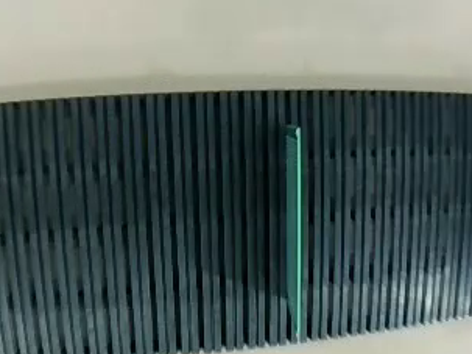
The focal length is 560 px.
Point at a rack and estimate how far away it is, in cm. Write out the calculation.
Pixel: (100, 226)
Endpoints: (197, 92), (228, 349)
Apparent size = sqrt((228 - 197)^2 + (349 - 92)^2) = 259 px
True size: about 17.6 cm
Distance = focal length * true size / apparent size = 560 * 17.6 / 259 = 38.1 cm
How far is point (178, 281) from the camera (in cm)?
37.0
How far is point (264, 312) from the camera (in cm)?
38.4
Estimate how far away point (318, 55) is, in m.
0.38
